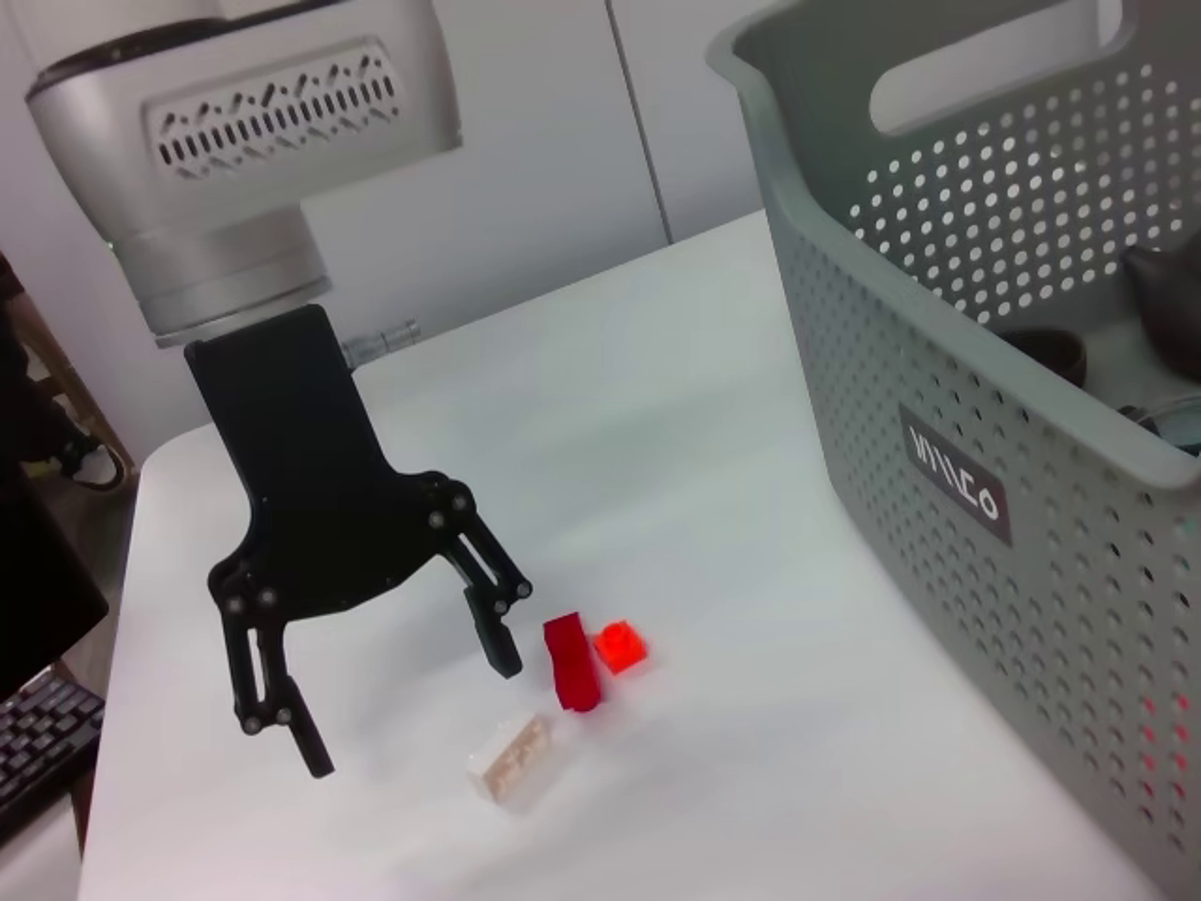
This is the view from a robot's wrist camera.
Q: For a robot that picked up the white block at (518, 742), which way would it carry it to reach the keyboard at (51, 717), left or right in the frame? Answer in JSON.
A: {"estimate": "left"}
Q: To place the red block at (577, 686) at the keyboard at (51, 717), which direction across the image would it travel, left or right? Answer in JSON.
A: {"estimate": "left"}
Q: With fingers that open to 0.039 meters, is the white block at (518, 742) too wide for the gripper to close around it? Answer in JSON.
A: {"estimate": false}
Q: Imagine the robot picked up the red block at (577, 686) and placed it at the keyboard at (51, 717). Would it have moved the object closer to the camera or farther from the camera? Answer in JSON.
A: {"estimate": "farther"}
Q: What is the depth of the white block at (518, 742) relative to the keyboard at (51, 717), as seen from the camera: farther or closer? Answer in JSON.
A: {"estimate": "closer"}
